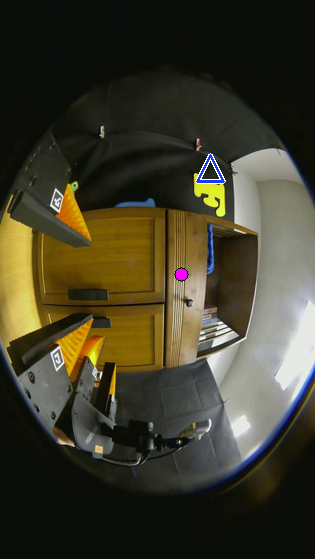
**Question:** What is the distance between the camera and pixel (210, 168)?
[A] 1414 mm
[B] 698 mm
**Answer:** [B] 698 mm

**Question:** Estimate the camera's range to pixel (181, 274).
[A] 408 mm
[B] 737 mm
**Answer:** [A] 408 mm

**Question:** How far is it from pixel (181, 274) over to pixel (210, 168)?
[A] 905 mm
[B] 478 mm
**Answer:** [A] 905 mm

